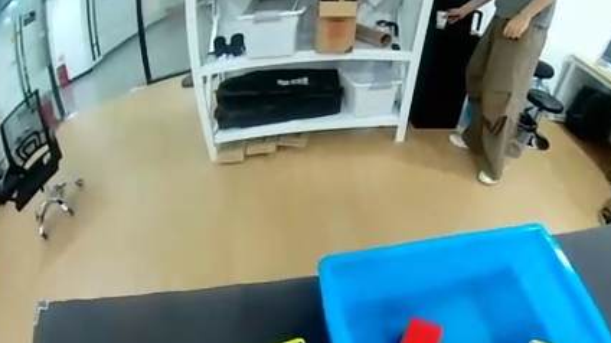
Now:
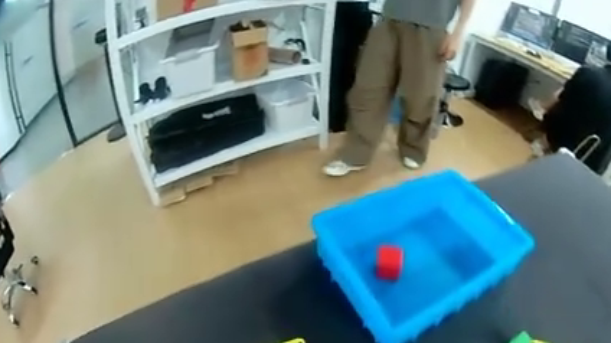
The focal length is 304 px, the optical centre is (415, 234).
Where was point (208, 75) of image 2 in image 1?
[288, 41]
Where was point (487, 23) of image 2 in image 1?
[589, 48]
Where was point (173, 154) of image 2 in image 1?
[239, 114]
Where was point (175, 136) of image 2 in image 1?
[244, 96]
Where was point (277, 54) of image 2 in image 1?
[366, 32]
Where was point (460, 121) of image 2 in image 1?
[546, 145]
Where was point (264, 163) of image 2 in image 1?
[334, 143]
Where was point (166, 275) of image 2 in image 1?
[202, 235]
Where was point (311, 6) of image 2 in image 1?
out of view
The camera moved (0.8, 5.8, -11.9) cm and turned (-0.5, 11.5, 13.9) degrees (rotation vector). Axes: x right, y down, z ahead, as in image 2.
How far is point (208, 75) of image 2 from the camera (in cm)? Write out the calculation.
Same point in image 1: (288, 41)
Lens distortion: too large to triangulate
Estimated depth ≈ 100.1 cm
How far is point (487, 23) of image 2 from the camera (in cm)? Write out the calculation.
Same point in image 1: (589, 48)
Lens distortion: too large to triangulate
Estimated depth ≈ 225.3 cm
